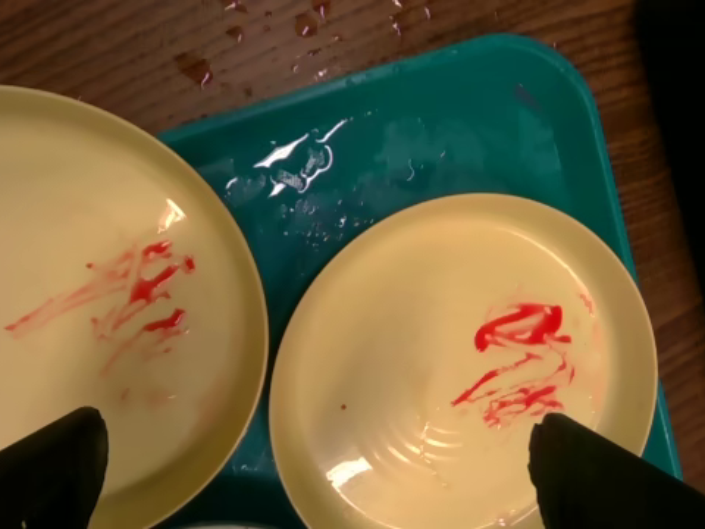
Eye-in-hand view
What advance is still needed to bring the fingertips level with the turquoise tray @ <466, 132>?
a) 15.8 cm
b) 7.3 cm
a
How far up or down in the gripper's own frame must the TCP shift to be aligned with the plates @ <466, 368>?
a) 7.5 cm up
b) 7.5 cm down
b
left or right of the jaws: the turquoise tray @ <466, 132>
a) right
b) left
a
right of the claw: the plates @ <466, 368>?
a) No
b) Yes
b
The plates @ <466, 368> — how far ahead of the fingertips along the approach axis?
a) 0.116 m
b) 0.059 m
a
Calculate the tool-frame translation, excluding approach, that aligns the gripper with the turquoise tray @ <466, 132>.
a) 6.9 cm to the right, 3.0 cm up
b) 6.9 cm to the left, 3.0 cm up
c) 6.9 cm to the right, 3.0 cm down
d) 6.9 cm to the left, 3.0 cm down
a
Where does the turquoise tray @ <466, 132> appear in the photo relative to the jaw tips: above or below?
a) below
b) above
b
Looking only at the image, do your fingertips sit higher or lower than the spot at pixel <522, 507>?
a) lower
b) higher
b
